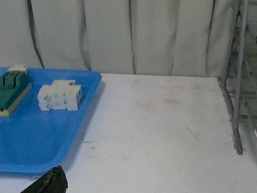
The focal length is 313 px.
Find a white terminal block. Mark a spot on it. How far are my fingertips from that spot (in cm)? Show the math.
Where the fingertips would meet: pixel (186, 171), depth ≈ 10.2 cm
White terminal block: pixel (60, 95), depth ≈ 60.2 cm
Ahead = object depth - fingertip depth = 60.2 - 10.2 = 50.0 cm
Right of the fingertips ≈ -19.9 cm
Down from the fingertips ≈ -4.0 cm
Total distance = √(ahead² + right² + down²) = √(50.0² + (-19.9)² + (-4.0)²) = 54.0 cm
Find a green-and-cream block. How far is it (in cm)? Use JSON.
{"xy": [7, 92], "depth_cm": 61.4}
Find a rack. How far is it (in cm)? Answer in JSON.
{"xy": [242, 70], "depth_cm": 51.9}
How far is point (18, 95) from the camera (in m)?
0.629
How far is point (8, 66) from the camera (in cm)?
75.0
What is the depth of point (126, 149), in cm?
51.9
